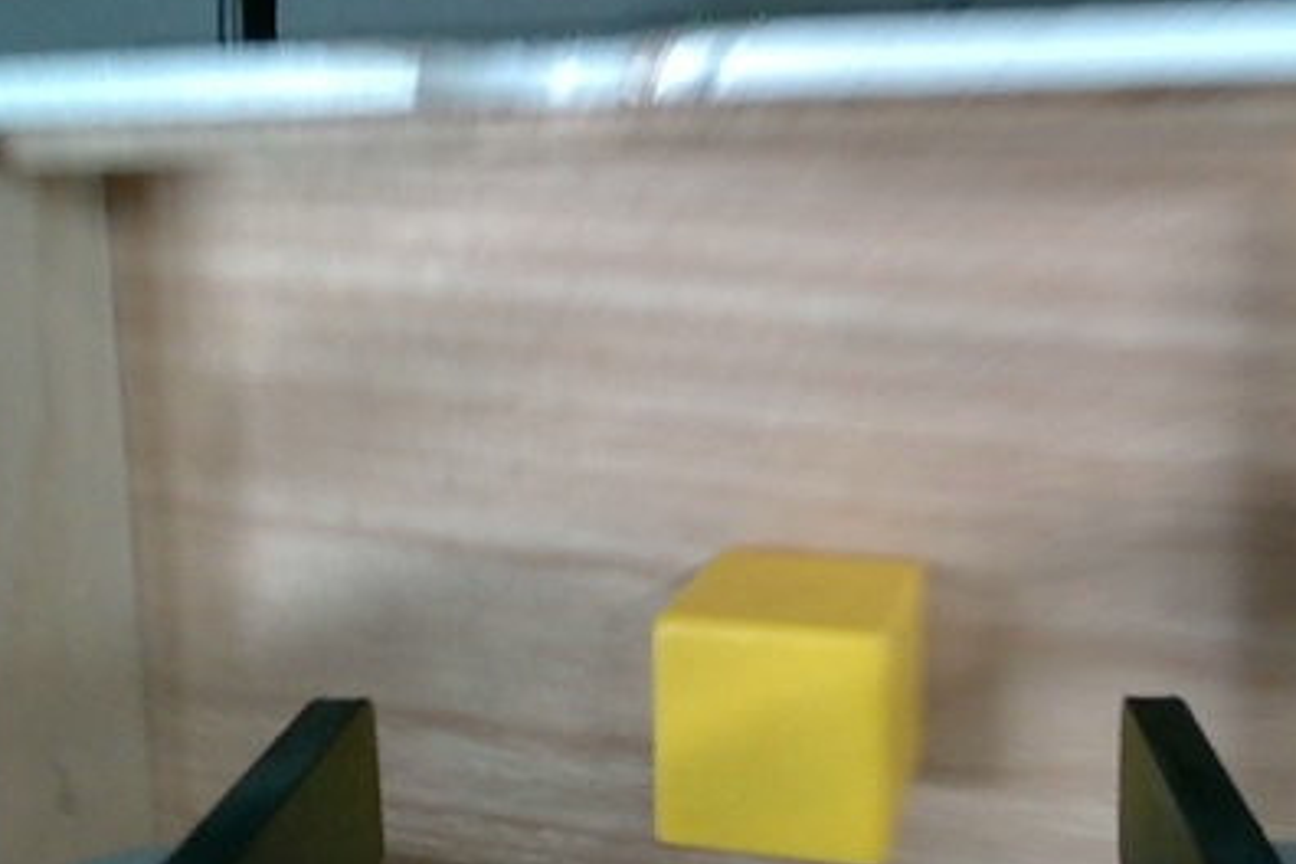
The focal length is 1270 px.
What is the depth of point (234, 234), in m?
0.321
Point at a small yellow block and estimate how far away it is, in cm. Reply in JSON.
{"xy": [787, 652], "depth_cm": 24.8}
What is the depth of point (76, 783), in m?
0.315
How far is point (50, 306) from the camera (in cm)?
30.6
